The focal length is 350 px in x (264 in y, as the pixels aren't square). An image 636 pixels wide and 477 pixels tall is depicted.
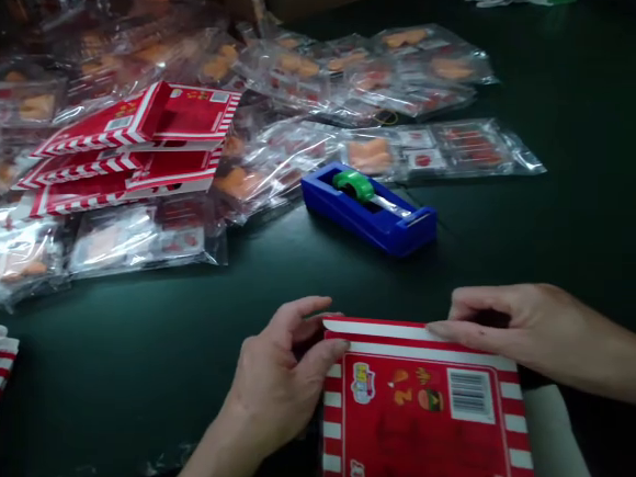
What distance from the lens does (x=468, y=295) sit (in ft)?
0.95

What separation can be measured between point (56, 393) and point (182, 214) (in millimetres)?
311

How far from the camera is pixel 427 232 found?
0.40 m

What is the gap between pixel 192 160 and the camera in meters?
0.42

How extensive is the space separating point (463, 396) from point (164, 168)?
1.379ft

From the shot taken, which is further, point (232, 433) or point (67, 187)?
point (67, 187)

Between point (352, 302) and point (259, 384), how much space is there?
182 millimetres

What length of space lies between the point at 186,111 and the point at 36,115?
305 mm

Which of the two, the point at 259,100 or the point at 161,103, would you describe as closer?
the point at 161,103

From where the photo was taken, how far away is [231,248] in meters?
0.44

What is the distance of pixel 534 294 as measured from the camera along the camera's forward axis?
264 millimetres

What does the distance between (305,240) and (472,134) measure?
298 mm

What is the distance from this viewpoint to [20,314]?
1.245ft

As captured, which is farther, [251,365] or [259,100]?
[259,100]

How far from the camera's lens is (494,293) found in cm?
27.6

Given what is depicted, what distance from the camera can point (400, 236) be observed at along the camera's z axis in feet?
1.24

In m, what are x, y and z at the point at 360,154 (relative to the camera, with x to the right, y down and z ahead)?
(0.057, -0.158, 0.503)

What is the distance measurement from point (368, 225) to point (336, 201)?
48 mm

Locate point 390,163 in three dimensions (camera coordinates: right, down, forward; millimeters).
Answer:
(93, -136, 493)

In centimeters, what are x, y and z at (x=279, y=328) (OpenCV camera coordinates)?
(-3.0, 8.7, 26.2)

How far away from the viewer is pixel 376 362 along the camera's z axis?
0.954 ft

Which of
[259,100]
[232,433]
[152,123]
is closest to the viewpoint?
[232,433]

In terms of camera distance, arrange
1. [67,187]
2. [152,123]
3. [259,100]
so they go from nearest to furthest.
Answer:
[152,123] → [67,187] → [259,100]
